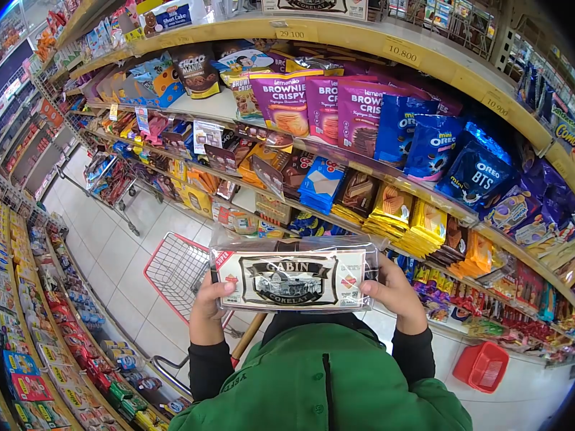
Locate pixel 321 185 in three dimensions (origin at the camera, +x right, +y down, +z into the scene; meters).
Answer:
(0.085, -0.073, 0.543)

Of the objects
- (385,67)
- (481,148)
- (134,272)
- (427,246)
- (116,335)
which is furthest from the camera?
(134,272)

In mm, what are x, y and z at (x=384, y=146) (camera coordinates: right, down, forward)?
(179, -125, 363)

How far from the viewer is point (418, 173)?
361 millimetres

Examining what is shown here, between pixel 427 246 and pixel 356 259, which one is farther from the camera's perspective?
pixel 427 246

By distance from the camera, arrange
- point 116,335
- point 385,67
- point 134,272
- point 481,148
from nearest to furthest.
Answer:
point 481,148 → point 385,67 → point 116,335 → point 134,272

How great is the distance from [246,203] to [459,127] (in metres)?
0.823

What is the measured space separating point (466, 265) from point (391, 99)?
438 millimetres

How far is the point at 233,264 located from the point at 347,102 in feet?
1.012

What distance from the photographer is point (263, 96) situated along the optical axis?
361mm

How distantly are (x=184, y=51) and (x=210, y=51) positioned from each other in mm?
77

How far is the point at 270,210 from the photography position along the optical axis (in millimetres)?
830

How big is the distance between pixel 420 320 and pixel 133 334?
149.3 centimetres

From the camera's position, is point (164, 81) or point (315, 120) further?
point (164, 81)

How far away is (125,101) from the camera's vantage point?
595 mm

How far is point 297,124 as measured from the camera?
1.346 feet

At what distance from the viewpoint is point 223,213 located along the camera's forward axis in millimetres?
1117

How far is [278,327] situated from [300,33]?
53.5 cm

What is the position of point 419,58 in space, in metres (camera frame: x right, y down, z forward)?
(0.170, -0.197, 0.187)

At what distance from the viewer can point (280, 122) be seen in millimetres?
417

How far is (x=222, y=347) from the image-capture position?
307 mm

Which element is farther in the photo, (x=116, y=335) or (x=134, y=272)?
(x=134, y=272)

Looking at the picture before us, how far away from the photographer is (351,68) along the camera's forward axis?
13.82 inches
